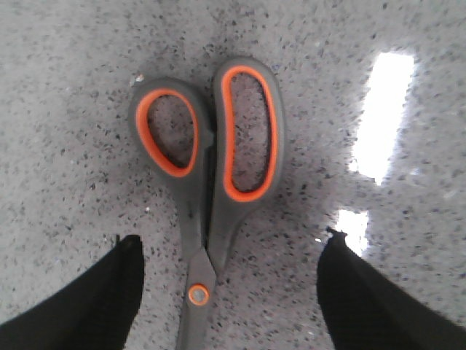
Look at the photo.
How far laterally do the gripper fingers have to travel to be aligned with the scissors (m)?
My estimate is 0.009 m to the left.
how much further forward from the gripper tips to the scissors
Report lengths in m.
About 0.064 m.
